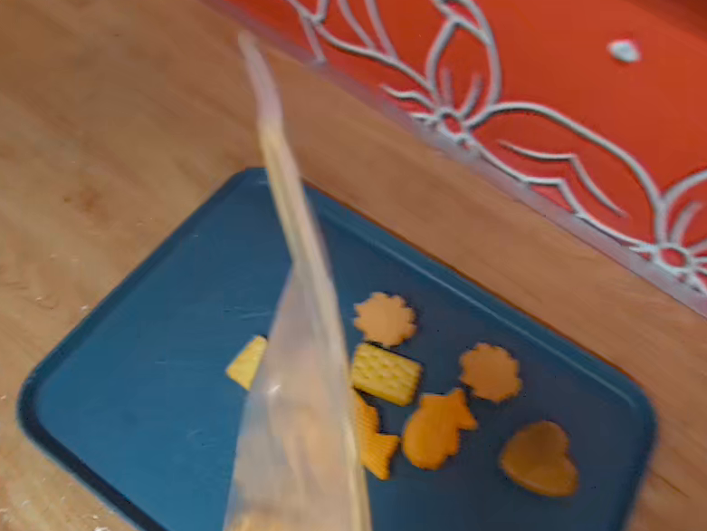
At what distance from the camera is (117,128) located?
56.4 cm

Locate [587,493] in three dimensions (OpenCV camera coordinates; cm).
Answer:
(16.0, 14.6, 39.7)

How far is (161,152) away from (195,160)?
0.030 meters

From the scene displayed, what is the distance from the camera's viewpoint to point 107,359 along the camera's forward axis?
432mm

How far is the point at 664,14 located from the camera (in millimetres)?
435

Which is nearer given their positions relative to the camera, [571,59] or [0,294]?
[0,294]

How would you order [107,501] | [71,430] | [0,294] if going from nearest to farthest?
[107,501] → [71,430] → [0,294]

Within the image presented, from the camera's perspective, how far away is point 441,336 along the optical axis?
46.0 centimetres

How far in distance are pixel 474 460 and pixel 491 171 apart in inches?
11.18

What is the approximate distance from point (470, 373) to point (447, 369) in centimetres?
2.0

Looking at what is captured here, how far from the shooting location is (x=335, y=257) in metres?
0.494

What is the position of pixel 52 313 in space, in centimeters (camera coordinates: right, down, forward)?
(-22.0, 3.6, 45.5)

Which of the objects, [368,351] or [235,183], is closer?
[368,351]

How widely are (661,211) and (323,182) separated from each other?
0.950ft

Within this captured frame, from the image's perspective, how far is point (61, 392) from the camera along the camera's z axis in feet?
1.366

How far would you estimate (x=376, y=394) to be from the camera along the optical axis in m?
0.422

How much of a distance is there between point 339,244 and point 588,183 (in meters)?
0.227

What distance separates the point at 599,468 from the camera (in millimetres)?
408

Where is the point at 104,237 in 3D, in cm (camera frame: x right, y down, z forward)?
(-19.6, -1.7, 49.7)

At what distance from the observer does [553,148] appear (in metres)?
0.543

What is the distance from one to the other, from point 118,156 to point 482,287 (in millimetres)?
328

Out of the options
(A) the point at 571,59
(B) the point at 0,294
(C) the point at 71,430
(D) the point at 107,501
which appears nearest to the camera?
(D) the point at 107,501

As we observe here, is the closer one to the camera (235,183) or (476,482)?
(476,482)
